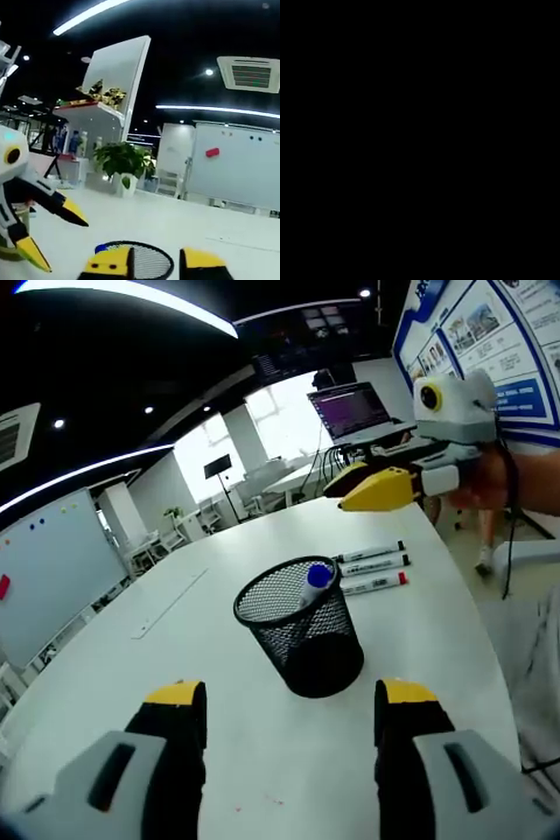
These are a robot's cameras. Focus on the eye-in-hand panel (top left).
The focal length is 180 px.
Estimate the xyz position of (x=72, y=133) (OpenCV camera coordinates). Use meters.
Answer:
(-0.608, -0.065, 1.547)

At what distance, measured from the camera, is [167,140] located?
5.443 metres

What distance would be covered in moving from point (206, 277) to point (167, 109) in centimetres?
528.3

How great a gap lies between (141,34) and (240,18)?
5.232 ft

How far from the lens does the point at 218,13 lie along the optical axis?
1840 mm

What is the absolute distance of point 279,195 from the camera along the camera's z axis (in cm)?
99.6

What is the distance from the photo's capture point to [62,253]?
0.913 ft

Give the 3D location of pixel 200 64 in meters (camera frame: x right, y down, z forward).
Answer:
(1.090, -1.444, 3.049)

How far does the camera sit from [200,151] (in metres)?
1.398

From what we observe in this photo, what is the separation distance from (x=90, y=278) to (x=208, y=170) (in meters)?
1.404

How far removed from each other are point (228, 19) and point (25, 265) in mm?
2876

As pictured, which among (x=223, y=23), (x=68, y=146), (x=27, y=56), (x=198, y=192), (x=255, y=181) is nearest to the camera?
(x=255, y=181)

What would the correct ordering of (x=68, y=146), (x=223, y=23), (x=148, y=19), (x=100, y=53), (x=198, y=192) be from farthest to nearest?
(x=148, y=19)
(x=223, y=23)
(x=100, y=53)
(x=68, y=146)
(x=198, y=192)

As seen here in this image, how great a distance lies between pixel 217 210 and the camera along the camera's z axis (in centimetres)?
96.8

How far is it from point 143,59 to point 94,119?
661 millimetres

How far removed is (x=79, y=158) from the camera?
1.070m

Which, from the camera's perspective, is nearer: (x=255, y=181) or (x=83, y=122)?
(x=255, y=181)

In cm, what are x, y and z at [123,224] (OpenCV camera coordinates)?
(-5.6, 26.7, 52.8)

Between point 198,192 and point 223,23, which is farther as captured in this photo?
point 223,23

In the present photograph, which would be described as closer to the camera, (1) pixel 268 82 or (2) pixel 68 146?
(2) pixel 68 146

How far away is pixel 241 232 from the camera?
554 mm

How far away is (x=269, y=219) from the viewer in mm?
777

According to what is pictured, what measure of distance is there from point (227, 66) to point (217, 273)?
2.636 meters
